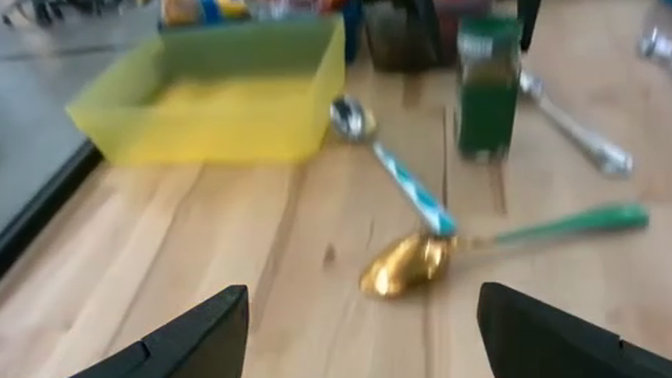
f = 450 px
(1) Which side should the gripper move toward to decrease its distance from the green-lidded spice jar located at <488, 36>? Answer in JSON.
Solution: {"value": "right"}
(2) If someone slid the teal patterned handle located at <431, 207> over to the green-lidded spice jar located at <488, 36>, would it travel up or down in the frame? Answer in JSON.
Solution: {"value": "up"}
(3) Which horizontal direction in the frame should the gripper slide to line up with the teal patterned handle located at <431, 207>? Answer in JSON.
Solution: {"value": "right"}
